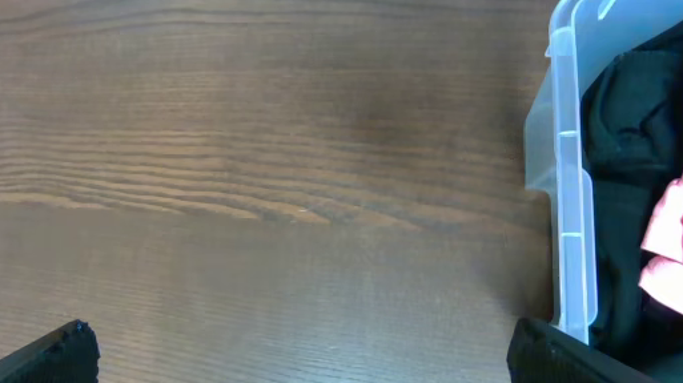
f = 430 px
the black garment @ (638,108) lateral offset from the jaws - right: 203 mm
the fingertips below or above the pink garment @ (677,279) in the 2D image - below
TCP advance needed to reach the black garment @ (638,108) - 176 mm
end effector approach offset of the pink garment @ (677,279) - 113 mm
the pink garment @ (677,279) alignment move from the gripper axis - right: 204 mm; down: 71 mm
